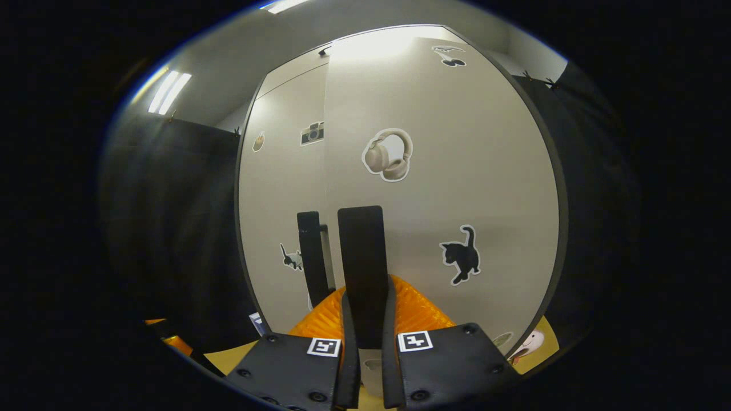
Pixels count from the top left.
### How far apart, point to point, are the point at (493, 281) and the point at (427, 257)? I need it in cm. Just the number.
8.9

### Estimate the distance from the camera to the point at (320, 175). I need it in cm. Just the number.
24.6

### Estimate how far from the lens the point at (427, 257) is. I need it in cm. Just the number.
18.5

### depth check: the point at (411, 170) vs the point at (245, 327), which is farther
point at (245, 327)

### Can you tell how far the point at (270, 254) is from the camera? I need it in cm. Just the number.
28.3

